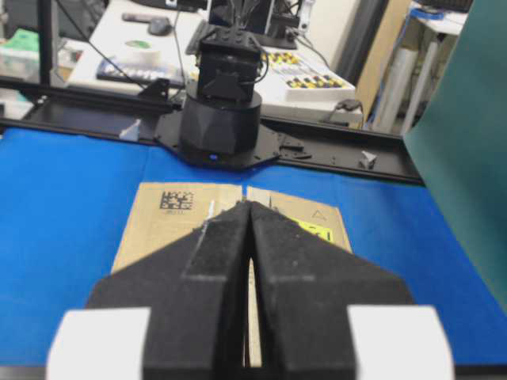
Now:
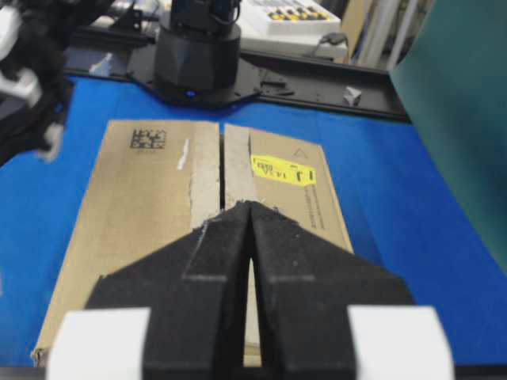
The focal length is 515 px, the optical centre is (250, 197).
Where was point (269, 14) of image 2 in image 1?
[287, 82]
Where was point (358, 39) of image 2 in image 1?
[372, 104]
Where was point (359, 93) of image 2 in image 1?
[373, 156]
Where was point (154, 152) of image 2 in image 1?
[181, 212]
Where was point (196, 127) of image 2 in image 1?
[221, 189]
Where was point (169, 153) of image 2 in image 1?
[195, 214]
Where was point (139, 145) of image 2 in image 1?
[168, 206]
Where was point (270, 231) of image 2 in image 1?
on the gripper
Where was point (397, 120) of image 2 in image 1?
[410, 183]
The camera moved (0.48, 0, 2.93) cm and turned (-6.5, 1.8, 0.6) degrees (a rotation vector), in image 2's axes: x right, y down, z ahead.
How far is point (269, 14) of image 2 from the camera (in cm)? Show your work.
Match in image 1: (287, 82)
Lens distortion: small
Corrected for the turn = (287, 82) rotated by (6.5, -1.8, -0.6) degrees = (270, 19)
Disparity in y = 19 − 14 = 5 px, too small to triangulate
Depth ≈ 116.1 cm
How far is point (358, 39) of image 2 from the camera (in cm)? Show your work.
Match in image 1: (372, 104)
Lens distortion: small
Corrected for the turn = (372, 104) rotated by (6.5, -1.8, -0.6) degrees = (357, 42)
Disparity in y = 42 − 39 = 3 px, too small to triangulate
Depth ≈ 267.9 cm
